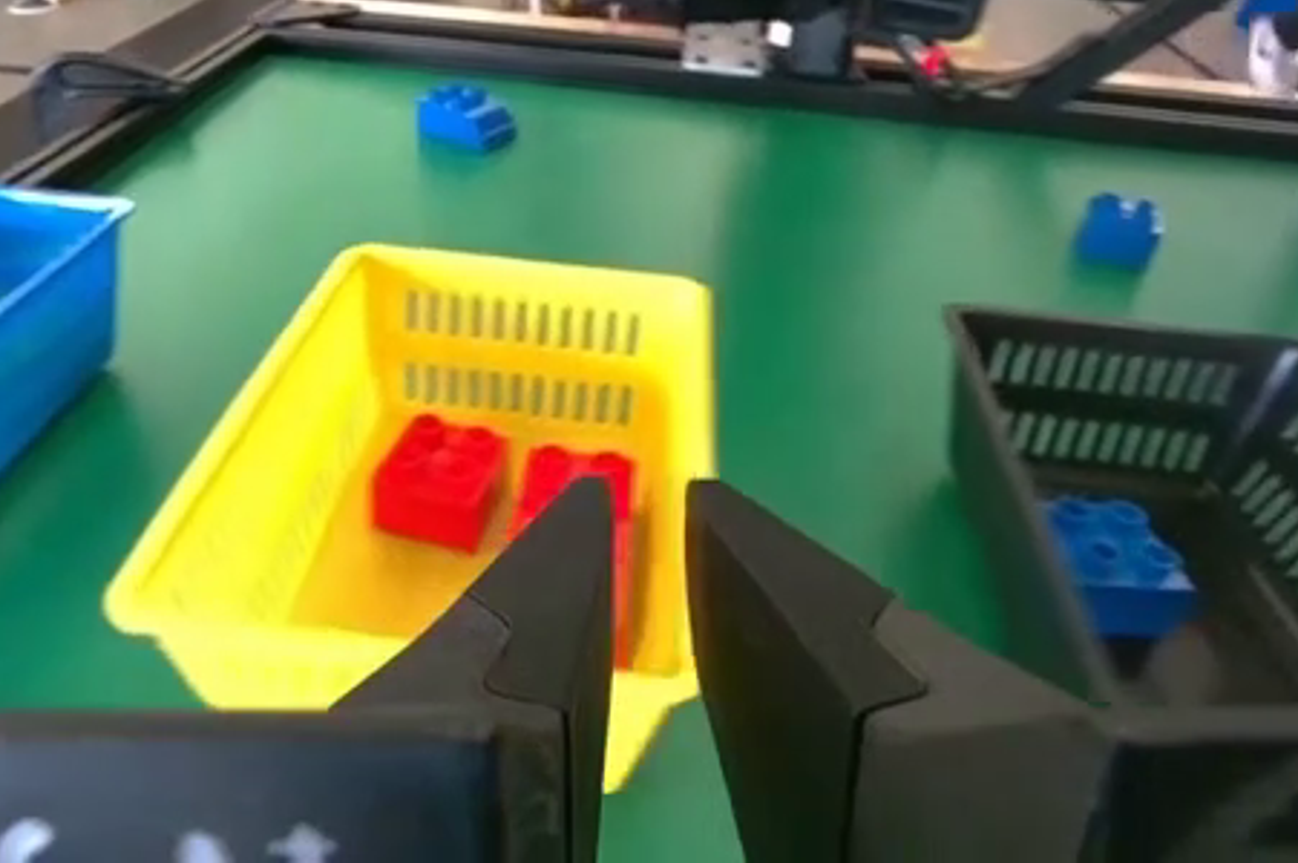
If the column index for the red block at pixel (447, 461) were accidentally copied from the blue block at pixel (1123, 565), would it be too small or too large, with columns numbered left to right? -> too large
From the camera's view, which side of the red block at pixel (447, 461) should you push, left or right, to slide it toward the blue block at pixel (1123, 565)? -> left
